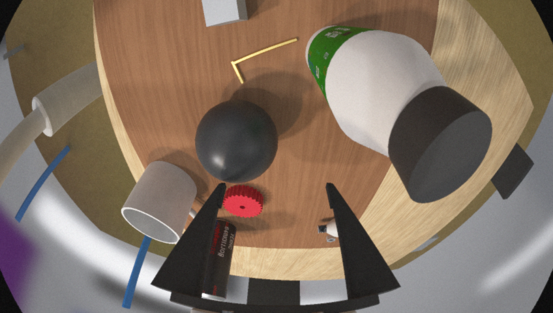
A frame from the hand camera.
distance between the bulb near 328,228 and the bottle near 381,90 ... 26.0 cm
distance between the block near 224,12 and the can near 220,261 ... 28.8 cm
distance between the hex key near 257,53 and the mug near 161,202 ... 17.8 cm
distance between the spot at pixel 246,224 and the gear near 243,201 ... 9.6 cm
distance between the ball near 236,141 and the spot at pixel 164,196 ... 13.3 cm
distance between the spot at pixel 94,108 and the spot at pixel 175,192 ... 175.0 cm
